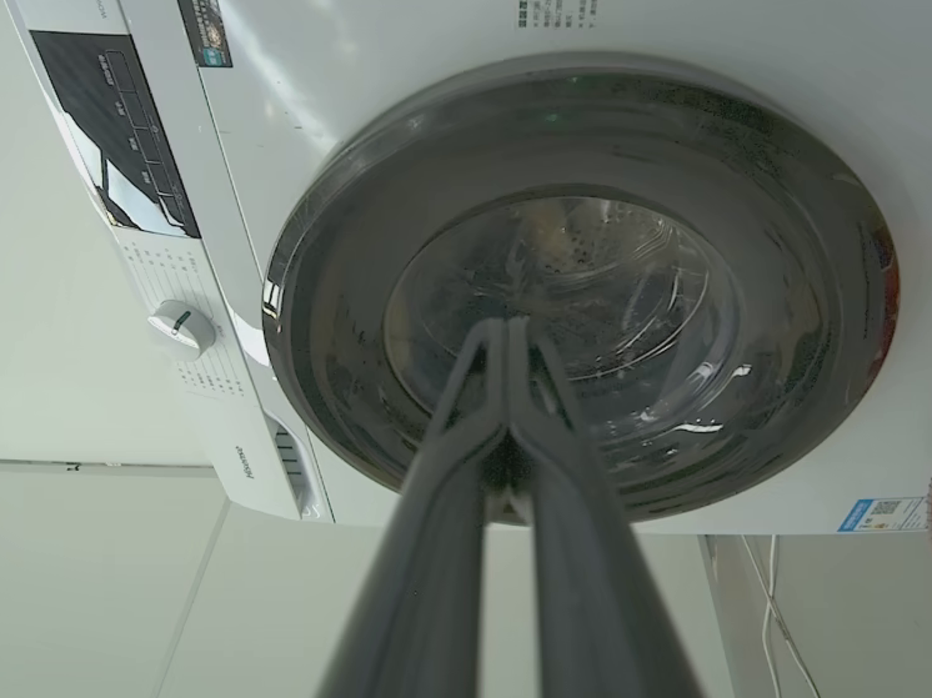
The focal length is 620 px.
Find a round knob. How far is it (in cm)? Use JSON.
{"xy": [179, 320], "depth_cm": 52.9}
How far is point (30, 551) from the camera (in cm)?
134.7
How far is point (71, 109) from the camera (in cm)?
43.0
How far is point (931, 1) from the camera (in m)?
0.354
